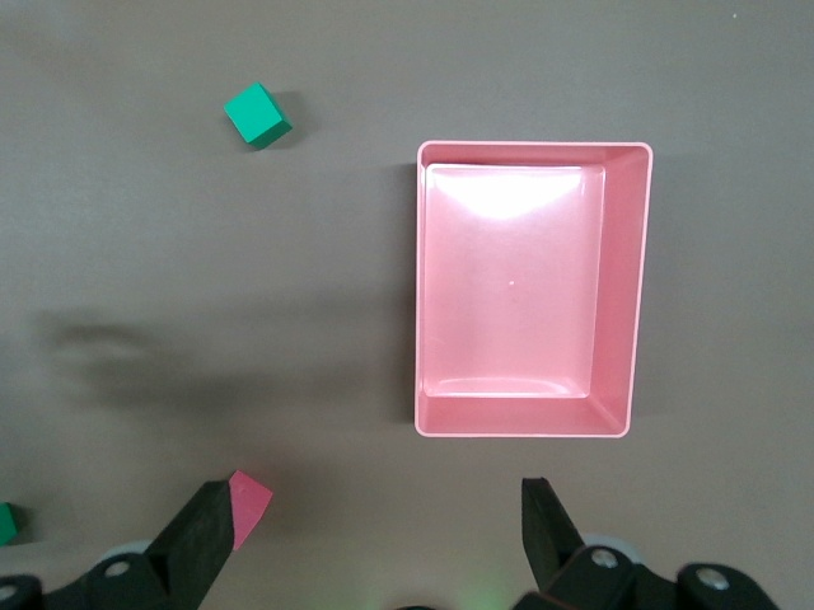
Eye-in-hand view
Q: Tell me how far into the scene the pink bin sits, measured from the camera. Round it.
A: 61 cm
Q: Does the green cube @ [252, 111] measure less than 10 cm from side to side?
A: yep
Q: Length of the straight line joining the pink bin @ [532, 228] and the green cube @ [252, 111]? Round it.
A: 35 cm
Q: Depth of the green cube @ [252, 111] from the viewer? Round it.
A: 54 cm
